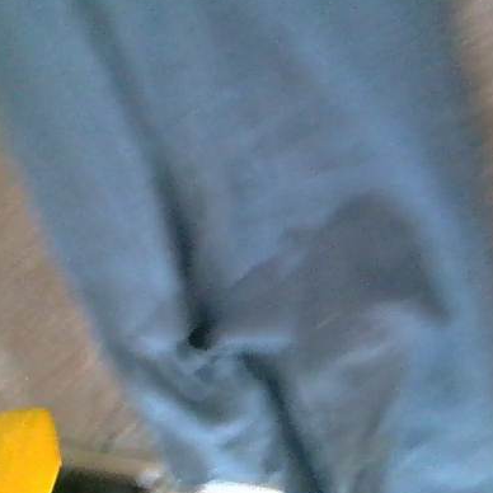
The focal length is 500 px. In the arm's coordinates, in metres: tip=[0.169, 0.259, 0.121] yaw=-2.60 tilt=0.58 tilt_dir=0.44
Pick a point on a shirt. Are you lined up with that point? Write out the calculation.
Shirt: at (273, 197)
Spot straight below the gripper: (463, 251)
Error right in the image ≈ -0.076 m
Error up in the image ≈ 0.008 m
Image right, in the arm's axes = (cos(yaw), sin(yaw)) = (cos(-2.60), sin(-2.60)) = (-0.857, -0.516)
Image up, in the arm's axes = (-sin(yaw), cos(yaw)) = (0.516, -0.857)
Move = error right · image right + error up · image up = -0.076 · (-0.857, -0.516) + 0.008 · (0.516, -0.857) = (0.069, 0.032) m
Goal = tip + move = (0.169, 0.259) + (0.069, 0.032) = (0.238, 0.291) m
Distance to move = √(0.069² + 0.032²) = 0.076 m
Lined up (within 0.02 m)? 0.076 ≥ 0.02, so no
